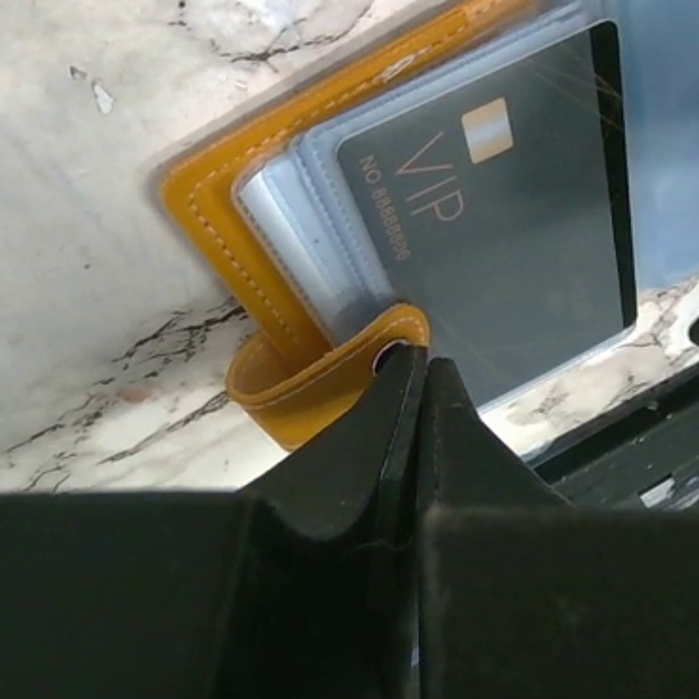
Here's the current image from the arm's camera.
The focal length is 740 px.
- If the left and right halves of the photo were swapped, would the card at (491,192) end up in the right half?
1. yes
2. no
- 2.
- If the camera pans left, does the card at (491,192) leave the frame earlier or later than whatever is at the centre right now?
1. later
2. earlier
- 2.
